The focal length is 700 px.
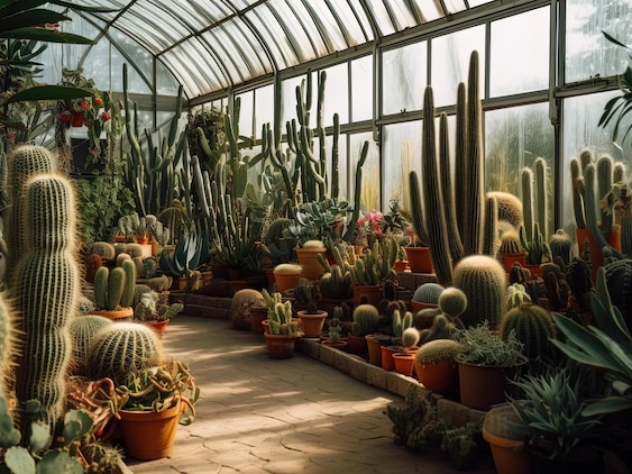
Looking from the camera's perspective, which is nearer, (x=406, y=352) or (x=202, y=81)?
(x=406, y=352)

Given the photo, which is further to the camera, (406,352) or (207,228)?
(207,228)

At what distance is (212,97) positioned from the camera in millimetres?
16328

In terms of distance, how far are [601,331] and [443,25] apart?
6566 millimetres

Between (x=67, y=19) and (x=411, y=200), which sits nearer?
(x=67, y=19)

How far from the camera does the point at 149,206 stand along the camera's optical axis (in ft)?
40.9

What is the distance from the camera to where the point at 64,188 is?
300cm

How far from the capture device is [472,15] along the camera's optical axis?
8.25m

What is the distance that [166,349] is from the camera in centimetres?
631

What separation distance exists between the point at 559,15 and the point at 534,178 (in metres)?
1.66

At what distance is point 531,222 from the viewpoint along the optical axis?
242 inches

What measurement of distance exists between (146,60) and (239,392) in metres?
13.4

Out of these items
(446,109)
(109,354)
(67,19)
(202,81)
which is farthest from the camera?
(202,81)

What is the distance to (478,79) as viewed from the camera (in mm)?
5365

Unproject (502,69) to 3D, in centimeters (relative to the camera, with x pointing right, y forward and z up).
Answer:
(208, 786, 187)

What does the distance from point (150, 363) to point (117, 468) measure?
2.53 ft

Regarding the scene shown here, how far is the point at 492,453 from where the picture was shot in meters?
3.41

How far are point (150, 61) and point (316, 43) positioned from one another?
6573mm

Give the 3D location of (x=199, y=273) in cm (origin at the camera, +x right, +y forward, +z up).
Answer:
(-145, 868, -45)

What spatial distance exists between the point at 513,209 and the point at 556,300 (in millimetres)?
2406

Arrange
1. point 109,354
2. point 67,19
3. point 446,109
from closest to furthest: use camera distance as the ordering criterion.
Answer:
1. point 67,19
2. point 109,354
3. point 446,109

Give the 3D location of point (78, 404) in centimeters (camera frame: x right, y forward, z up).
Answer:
(-114, 334, -80)

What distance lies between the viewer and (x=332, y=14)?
1087 cm
